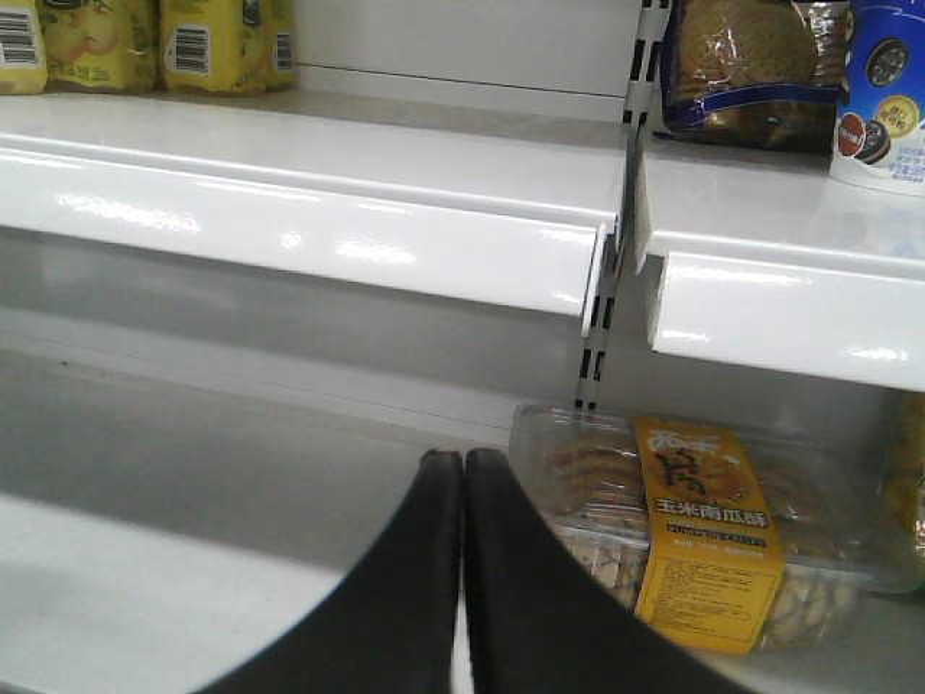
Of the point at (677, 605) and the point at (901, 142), the point at (901, 142) is higher.
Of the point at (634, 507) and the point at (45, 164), the point at (45, 164) is higher.
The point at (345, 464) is 0 centimetres above the shelf.
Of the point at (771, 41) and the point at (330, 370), the point at (771, 41) is higher.
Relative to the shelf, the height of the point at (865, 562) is 9 centimetres.
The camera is 35 centimetres above the shelf.
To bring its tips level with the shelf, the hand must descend 28 centimetres.
